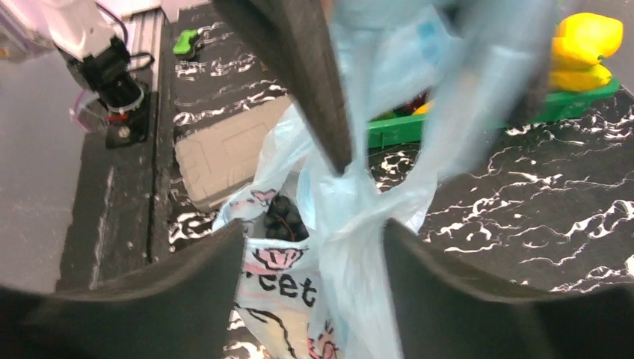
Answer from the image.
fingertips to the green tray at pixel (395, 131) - 12.7 in
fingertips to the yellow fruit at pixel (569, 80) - 16.8 in
